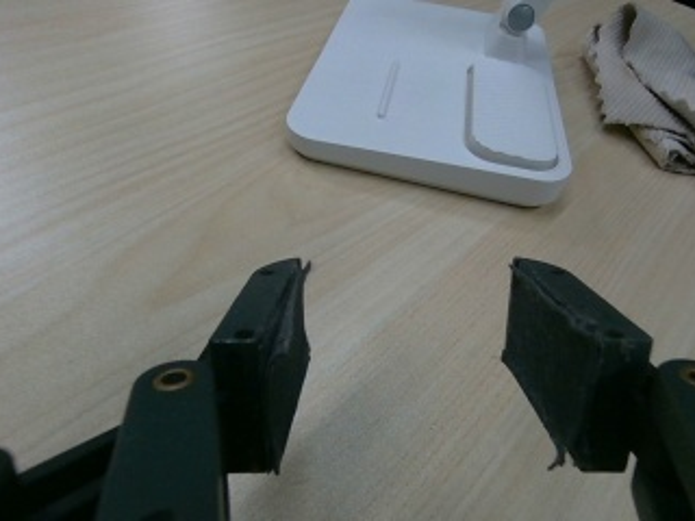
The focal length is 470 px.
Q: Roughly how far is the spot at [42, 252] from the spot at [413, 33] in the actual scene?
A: ~0.215 metres
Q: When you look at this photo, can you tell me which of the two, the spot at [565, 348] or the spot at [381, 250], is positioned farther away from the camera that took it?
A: the spot at [381, 250]
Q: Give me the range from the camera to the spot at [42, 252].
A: ~0.159 metres
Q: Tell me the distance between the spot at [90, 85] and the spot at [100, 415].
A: ~0.165 metres
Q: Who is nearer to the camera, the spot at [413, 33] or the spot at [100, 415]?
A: the spot at [100, 415]
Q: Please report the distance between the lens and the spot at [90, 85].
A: ~0.224 metres
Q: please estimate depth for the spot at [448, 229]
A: ~0.188 metres
